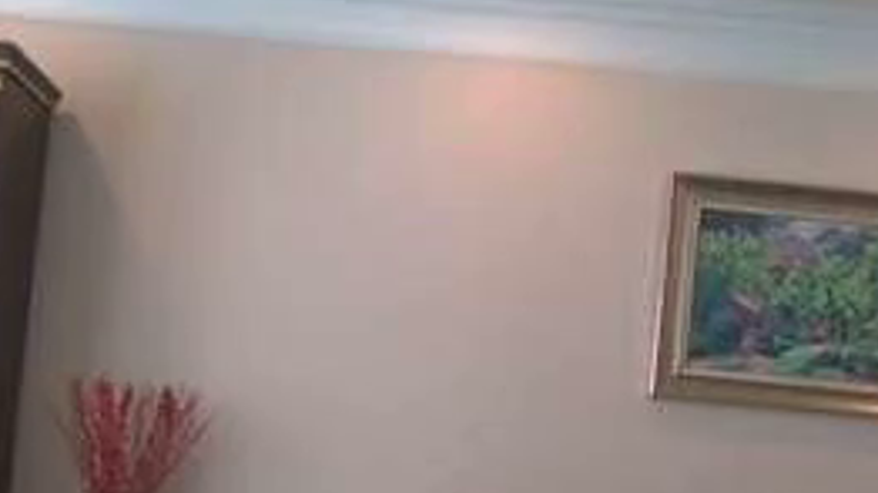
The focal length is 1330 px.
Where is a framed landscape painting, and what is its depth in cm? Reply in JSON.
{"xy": [802, 296], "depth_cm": 378.6}
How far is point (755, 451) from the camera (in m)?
3.774
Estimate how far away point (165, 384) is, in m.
3.784
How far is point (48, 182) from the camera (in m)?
3.821
